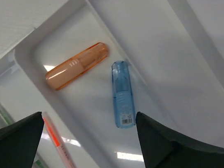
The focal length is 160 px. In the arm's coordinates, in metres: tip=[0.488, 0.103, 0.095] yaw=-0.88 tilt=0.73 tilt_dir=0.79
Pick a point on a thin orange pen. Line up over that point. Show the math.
Thin orange pen: at (63, 154)
Where the gripper would land: (96, 101)
Offset right in the picture ~ -0.049 m
Offset up in the picture ~ -0.079 m
Picture right, in the arm's axes = (cos(yaw), sin(yaw)) = (cos(-0.88), sin(-0.88)) = (0.637, -0.771)
Picture up, in the arm's axes = (-sin(yaw), cos(yaw)) = (0.771, 0.637)
Move = offset right * picture right + offset up * picture up = -0.049 * (0.637, -0.771) + (-0.079) * (0.771, 0.637) = (-0.092, -0.013) m
Goal = tip + move = (0.488, 0.103) + (-0.092, -0.013) = (0.396, 0.090) m
Distance to move = sqrt((-0.092)**2 + (-0.013)**2) = 0.093 m
Lined up before the move (within 0.02 m)? 0.093 >= 0.02, so no
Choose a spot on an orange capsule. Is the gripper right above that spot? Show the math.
Orange capsule: at (77, 66)
Where the gripper would land: (96, 101)
Offset right in the picture ~ -0.022 m
Offset up in the picture ~ 0.047 m
Picture right, in the arm's axes = (cos(yaw), sin(yaw)) = (cos(-0.88), sin(-0.88)) = (0.637, -0.771)
Picture up, in the arm's axes = (-sin(yaw), cos(yaw)) = (0.771, 0.637)
Move = offset right * picture right + offset up * picture up = -0.022 * (0.637, -0.771) + 0.047 * (0.771, 0.637) = (0.022, 0.047) m
Goal = tip + move = (0.488, 0.103) + (0.022, 0.047) = (0.510, 0.150) m
Distance to move = sqrt(0.022**2 + 0.047**2) = 0.052 m
Lined up (within 0.02 m)? 0.052 >= 0.02, so no
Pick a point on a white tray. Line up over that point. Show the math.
White tray: at (22, 59)
Where the gripper would land: (96, 101)
Offset right in the picture ~ -0.088 m
Offset up in the picture ~ 0.055 m
Picture right, in the arm's axes = (cos(yaw), sin(yaw)) = (cos(-0.88), sin(-0.88)) = (0.637, -0.771)
Picture up, in the arm's axes = (-sin(yaw), cos(yaw)) = (0.771, 0.637)
Move = offset right * picture right + offset up * picture up = -0.088 * (0.637, -0.771) + 0.055 * (0.771, 0.637) = (-0.014, 0.103) m
Goal = tip + move = (0.488, 0.103) + (-0.014, 0.103) = (0.474, 0.206) m
Distance to move = sqrt((-0.014)**2 + 0.103**2) = 0.104 m
Lined up before the move (within 0.02 m)? 0.104 >= 0.02, so no
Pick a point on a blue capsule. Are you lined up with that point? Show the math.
Blue capsule: at (122, 94)
Where the gripper would land: (96, 101)
Offset right in the picture ~ 0.034 m
Offset up in the picture ~ 0.012 m
Picture right, in the arm's axes = (cos(yaw), sin(yaw)) = (cos(-0.88), sin(-0.88)) = (0.637, -0.771)
Picture up, in the arm's axes = (-sin(yaw), cos(yaw)) = (0.771, 0.637)
Move = offset right * picture right + offset up * picture up = 0.034 * (0.637, -0.771) + 0.012 * (0.771, 0.637) = (0.031, -0.019) m
Goal = tip + move = (0.488, 0.103) + (0.031, -0.019) = (0.519, 0.084) m
Distance to move = sqrt(0.031**2 + (-0.019)**2) = 0.036 m
Lined up (within 0.02 m)? 0.036 >= 0.02, so no
